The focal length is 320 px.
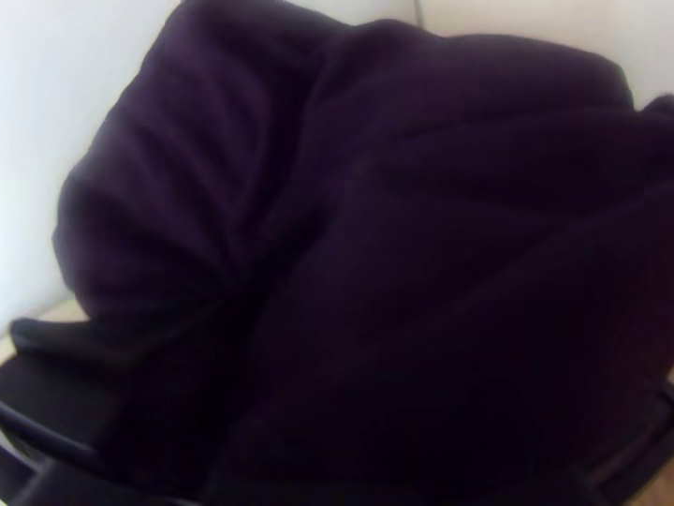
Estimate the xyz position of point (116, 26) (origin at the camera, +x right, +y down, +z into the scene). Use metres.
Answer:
(-0.254, -0.255, 0.235)

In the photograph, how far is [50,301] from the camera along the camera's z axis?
32.8 centimetres

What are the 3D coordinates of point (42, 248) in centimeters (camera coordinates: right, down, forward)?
(-48.9, 1.2, 37.0)

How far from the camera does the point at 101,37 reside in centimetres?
23.3

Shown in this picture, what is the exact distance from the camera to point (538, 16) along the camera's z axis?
18.32 inches

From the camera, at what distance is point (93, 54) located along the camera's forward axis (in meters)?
0.242

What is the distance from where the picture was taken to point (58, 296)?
333 millimetres

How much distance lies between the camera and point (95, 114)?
0.295 metres

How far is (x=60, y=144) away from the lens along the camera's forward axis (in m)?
0.291

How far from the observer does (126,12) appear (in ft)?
0.753

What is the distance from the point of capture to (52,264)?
39.7 centimetres
